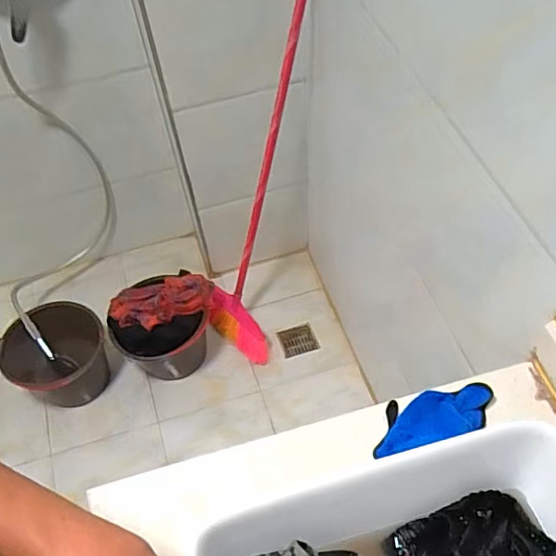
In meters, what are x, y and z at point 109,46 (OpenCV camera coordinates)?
(-0.398, -0.516, 1.472)

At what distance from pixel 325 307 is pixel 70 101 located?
0.865 metres

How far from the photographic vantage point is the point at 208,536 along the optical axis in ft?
1.423

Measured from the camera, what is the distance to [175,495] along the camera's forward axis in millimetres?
618

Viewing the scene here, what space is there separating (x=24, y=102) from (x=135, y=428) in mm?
851

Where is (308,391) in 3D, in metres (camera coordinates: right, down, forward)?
(0.089, 0.346, 1.546)

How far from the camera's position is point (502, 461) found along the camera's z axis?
1.548 ft

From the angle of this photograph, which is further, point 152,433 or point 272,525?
point 152,433

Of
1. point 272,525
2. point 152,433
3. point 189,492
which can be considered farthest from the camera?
point 152,433

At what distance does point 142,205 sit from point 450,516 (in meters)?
1.558

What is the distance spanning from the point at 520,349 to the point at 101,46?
48.21 inches

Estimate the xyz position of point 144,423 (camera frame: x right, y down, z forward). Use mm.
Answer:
(-372, 421, 1481)

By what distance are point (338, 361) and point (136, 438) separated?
0.617 metres

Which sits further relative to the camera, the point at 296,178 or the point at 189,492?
the point at 296,178

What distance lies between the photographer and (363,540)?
48.1cm

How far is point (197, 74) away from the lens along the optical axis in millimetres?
1445

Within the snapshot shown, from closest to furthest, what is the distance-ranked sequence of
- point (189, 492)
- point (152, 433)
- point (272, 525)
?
1. point (272, 525)
2. point (189, 492)
3. point (152, 433)

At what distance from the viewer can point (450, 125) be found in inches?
32.24

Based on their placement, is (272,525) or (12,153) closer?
(272,525)

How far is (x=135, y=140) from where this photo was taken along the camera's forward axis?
1697mm

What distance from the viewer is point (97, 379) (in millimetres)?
1546

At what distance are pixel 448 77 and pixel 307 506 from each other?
0.655 meters

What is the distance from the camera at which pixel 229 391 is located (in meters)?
1.545
